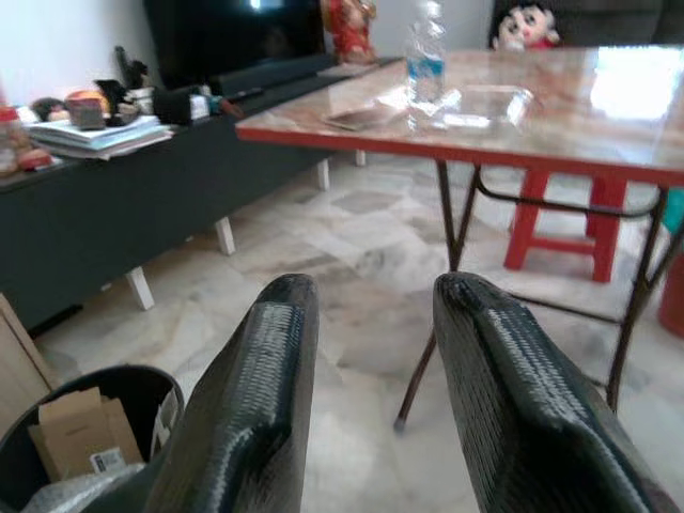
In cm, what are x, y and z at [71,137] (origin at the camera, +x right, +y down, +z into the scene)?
(-66.3, -29.1, 103.1)

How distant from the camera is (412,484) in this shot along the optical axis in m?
0.87

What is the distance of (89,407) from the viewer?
0.74 metres

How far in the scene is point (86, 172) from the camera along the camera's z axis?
1026 mm

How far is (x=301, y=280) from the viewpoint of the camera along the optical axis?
0.09 m

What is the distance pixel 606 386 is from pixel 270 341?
98.2 cm

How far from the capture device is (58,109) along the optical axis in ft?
4.00

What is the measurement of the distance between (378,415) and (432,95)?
721 mm

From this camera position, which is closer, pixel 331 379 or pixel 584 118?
pixel 584 118

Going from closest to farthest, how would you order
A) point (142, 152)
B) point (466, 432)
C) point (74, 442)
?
point (466, 432) → point (74, 442) → point (142, 152)

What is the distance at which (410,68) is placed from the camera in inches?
23.52

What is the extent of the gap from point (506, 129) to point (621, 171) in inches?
5.50

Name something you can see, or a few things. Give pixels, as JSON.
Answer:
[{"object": "dark TV cabinet", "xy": [118, 204]}, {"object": "clear plastic tray", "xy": [485, 105]}, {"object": "water bottle", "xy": [425, 58]}]

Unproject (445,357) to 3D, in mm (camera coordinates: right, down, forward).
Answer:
(22, 22, 95)

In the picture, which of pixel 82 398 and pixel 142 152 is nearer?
pixel 82 398

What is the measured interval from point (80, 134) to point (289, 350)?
117.4 centimetres

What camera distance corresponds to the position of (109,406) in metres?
0.75

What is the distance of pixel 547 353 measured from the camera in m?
0.07
